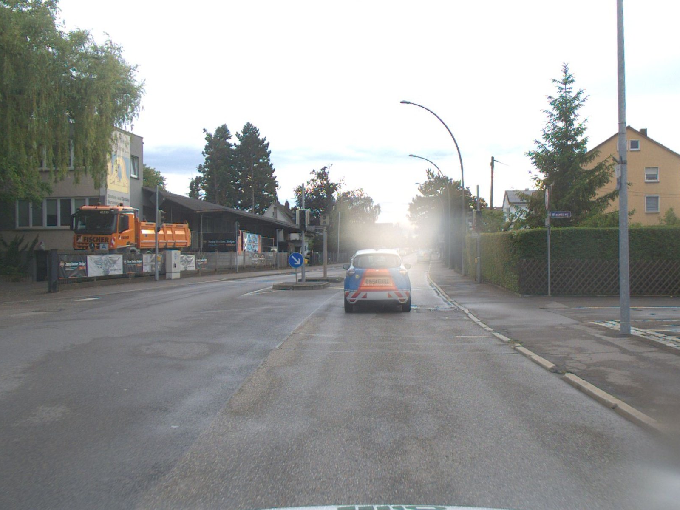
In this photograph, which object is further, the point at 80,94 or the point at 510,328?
the point at 80,94

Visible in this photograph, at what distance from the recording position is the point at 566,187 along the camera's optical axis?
3121 cm

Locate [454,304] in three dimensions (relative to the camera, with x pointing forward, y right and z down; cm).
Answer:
(1848, 309, 128)

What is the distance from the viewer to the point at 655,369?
8.14m

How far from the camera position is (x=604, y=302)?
18.0 meters

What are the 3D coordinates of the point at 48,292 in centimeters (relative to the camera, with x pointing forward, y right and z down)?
(2480, -1042, 127)

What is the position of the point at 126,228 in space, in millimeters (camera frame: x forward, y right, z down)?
(32506, -10022, -1188)

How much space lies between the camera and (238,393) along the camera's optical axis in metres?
7.27

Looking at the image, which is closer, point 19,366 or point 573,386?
point 573,386

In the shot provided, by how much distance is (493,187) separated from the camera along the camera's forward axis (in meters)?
40.0

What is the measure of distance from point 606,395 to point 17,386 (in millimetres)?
6369

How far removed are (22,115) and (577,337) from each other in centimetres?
2126

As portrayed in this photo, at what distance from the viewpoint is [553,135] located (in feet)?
105

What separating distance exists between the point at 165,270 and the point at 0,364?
2847cm

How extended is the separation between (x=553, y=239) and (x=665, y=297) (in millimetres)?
3596

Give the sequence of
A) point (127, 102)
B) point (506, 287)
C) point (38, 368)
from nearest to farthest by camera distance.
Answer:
1. point (38, 368)
2. point (506, 287)
3. point (127, 102)

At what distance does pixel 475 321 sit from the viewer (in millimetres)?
14741

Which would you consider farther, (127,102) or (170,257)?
(170,257)

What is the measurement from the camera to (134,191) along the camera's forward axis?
1692 inches

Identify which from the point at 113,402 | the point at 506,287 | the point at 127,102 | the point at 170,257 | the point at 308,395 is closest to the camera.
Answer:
the point at 113,402

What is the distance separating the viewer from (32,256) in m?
40.0

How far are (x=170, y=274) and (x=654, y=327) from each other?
86.1ft

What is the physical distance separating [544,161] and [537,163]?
35 cm
